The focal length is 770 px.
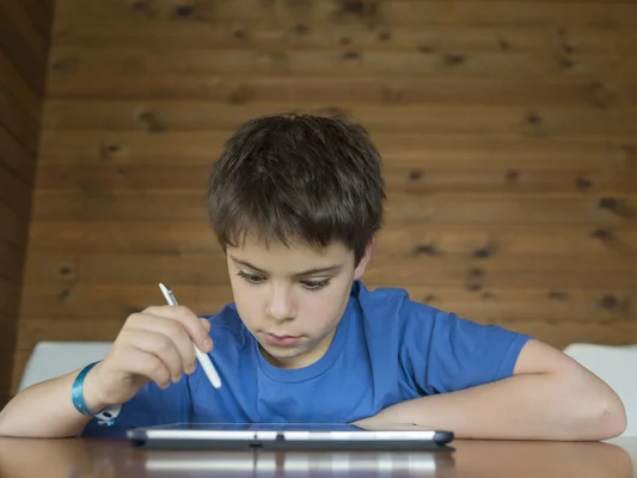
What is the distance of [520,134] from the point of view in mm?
2697

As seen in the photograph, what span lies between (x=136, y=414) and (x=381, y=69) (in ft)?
6.39

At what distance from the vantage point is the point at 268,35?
2.76 meters

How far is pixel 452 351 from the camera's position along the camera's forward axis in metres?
1.10

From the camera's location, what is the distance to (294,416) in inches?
42.9

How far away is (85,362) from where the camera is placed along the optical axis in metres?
2.03

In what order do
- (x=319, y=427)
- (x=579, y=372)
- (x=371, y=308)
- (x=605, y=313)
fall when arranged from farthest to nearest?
1. (x=605, y=313)
2. (x=371, y=308)
3. (x=579, y=372)
4. (x=319, y=427)

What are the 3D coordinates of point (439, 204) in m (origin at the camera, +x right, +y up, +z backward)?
(0.41, 0.12, -2.63)

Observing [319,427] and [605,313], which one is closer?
[319,427]

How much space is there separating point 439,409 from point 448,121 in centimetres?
184

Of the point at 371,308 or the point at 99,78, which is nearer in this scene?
the point at 371,308

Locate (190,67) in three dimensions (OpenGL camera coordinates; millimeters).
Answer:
(-456, 612, -2733)

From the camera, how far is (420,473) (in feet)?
1.73

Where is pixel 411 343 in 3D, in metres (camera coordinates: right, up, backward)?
(0.14, -0.15, -1.14)

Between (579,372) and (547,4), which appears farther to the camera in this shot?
(547,4)

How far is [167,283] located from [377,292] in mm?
1435

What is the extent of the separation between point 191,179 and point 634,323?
1.55m

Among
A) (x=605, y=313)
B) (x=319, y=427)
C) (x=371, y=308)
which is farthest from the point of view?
(x=605, y=313)

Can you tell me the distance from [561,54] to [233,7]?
3.89ft

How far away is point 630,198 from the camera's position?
2.65m

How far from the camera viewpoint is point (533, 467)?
1.91 feet

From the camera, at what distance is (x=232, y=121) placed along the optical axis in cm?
268

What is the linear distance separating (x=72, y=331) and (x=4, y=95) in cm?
78
